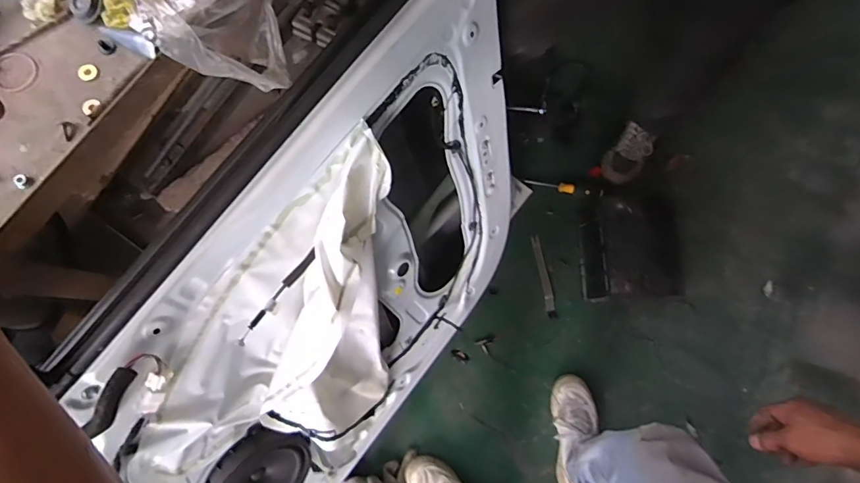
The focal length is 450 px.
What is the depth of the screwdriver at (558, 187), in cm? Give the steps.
Edges: (523, 181), (575, 190)
Physical size across the line of sight ≈ 14.3 cm
Size in the image = √((575 - 523)² + (190 - 181)²) = 53 px
Depth = focal length × physical size / size in the image = 450 × 14.3 / 53 = 121.4 cm
